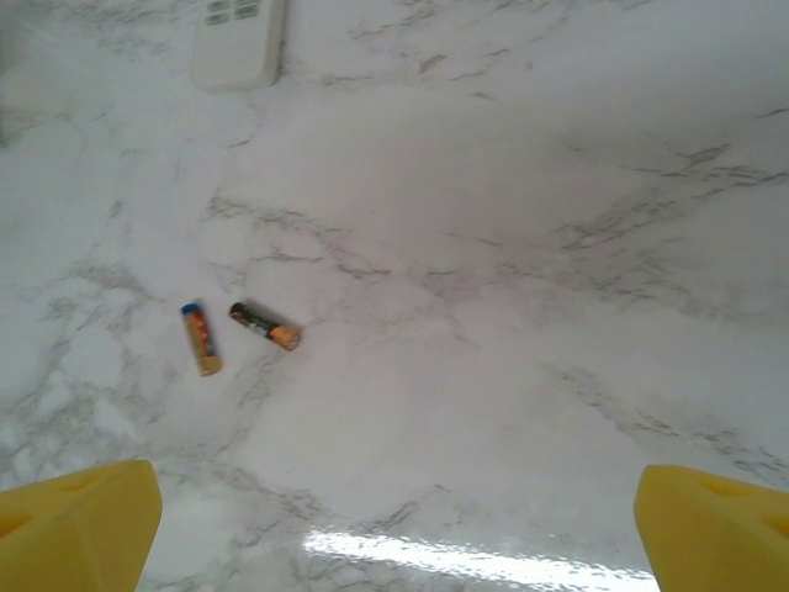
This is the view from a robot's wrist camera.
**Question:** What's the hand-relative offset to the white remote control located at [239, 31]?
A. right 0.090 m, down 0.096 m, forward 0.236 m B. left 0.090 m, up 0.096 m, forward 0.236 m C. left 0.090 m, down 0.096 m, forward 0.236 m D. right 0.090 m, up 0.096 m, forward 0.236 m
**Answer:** B. left 0.090 m, up 0.096 m, forward 0.236 m

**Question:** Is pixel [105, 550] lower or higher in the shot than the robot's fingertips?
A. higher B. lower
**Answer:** B. lower

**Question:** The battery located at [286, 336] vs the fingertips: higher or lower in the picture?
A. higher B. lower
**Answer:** A. higher

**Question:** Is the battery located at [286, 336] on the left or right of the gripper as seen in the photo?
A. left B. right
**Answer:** A. left

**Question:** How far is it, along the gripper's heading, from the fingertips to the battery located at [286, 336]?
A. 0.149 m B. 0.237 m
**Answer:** A. 0.149 m

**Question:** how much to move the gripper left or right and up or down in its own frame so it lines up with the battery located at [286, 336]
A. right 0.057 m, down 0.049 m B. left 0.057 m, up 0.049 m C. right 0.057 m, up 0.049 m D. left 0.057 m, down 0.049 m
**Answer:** D. left 0.057 m, down 0.049 m

